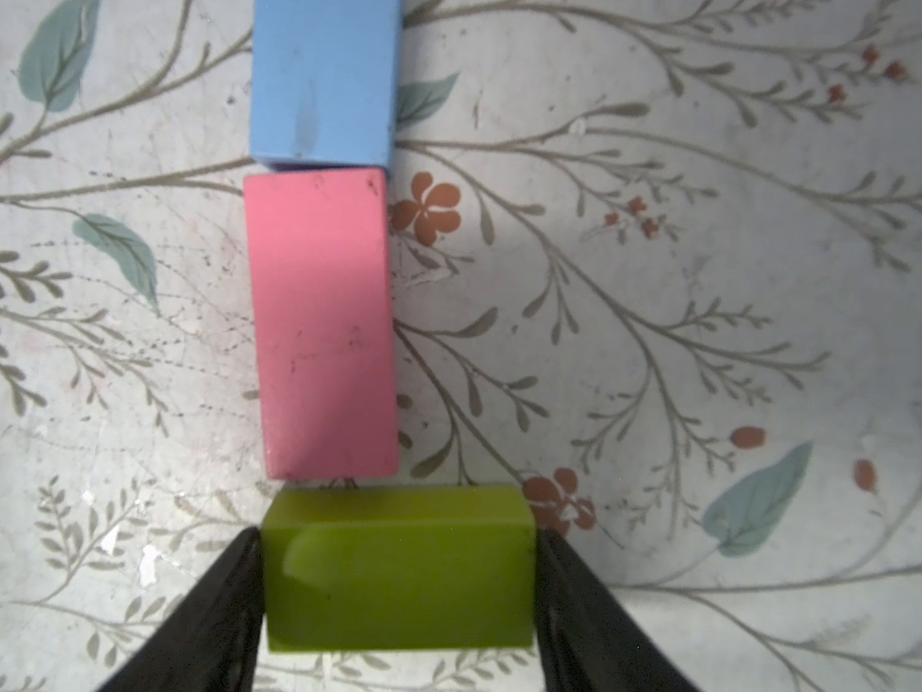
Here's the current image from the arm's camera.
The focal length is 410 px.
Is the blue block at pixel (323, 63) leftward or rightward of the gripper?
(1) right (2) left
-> 2
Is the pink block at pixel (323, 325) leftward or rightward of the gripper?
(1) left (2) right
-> 1
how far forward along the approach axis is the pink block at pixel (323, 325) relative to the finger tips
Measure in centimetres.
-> 1.3 centimetres
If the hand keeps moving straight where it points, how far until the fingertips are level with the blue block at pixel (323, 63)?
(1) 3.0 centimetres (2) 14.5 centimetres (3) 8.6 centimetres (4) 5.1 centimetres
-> 1
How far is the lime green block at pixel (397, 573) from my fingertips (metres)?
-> 0.006 metres
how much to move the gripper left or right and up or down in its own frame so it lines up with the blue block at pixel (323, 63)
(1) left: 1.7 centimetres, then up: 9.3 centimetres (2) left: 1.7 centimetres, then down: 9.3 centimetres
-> 1
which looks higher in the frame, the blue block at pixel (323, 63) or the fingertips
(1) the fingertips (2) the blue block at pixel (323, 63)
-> 2
